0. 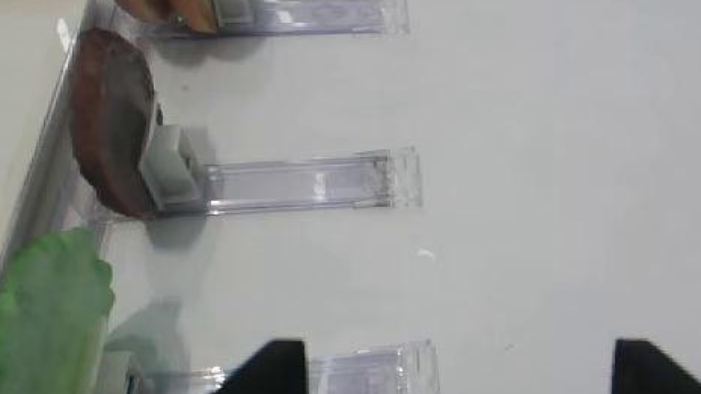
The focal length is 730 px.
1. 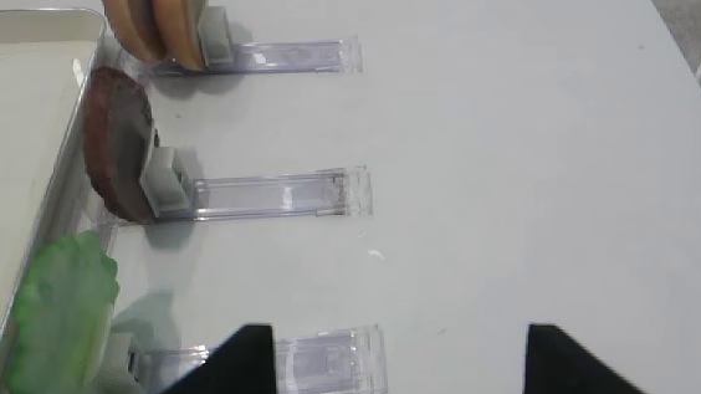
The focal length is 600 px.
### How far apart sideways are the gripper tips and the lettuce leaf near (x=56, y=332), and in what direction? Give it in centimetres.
left: 14.4

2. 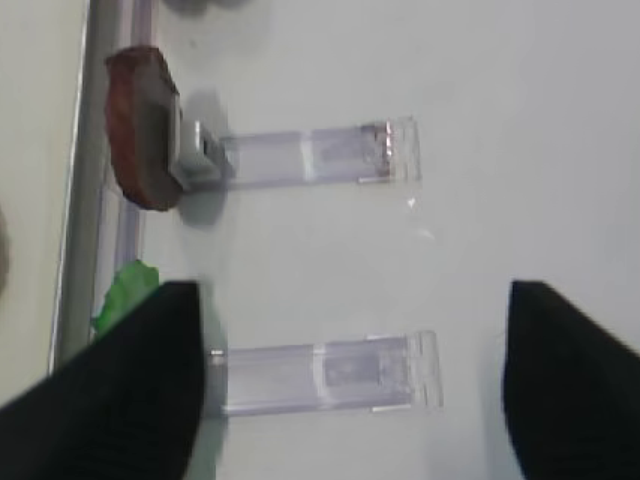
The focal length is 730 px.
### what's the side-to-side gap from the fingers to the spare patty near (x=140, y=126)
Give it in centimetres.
left: 10.3

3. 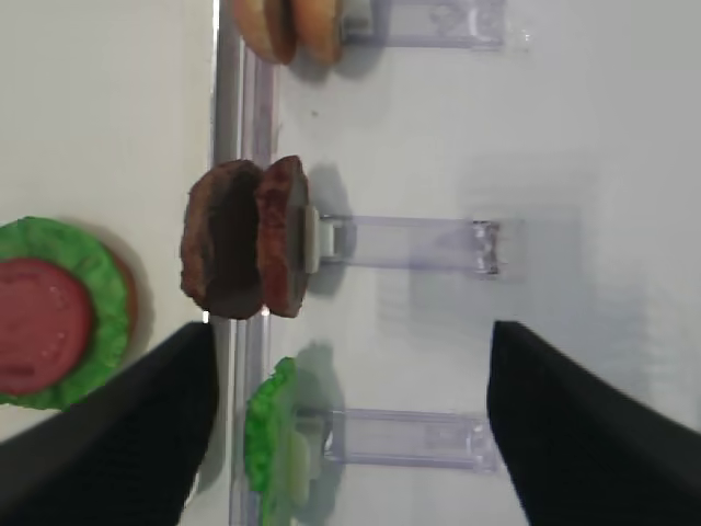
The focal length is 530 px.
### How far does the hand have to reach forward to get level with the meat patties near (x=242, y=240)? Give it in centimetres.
17.4

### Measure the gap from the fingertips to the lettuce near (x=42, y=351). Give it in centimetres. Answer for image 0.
20.2

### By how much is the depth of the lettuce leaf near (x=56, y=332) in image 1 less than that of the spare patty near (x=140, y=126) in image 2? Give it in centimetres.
9.9

